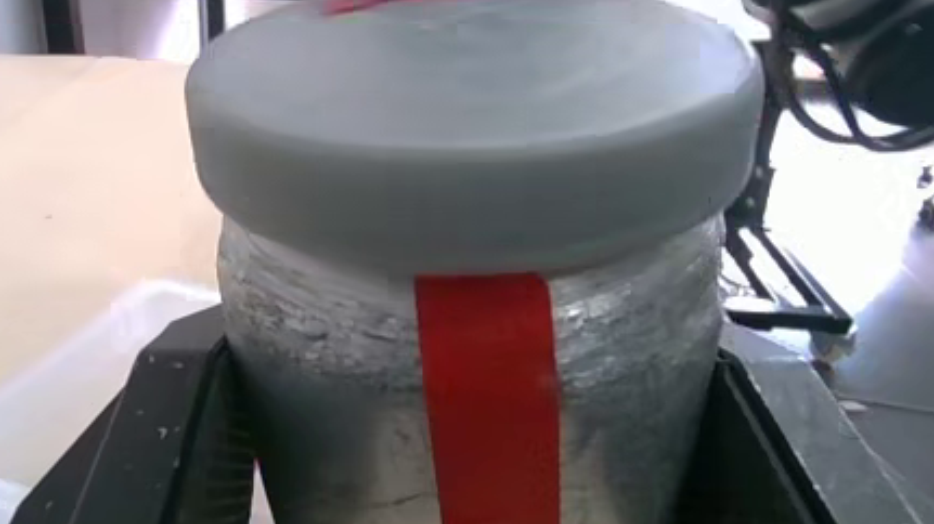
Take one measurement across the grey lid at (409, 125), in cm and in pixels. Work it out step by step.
Actual span ≈ 4.4 cm
Edges: (191, 125), (755, 125)
Span in the image = 755 − 191 = 564 px
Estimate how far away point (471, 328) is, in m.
0.062
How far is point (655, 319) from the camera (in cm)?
6.6
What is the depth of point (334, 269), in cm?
6.4
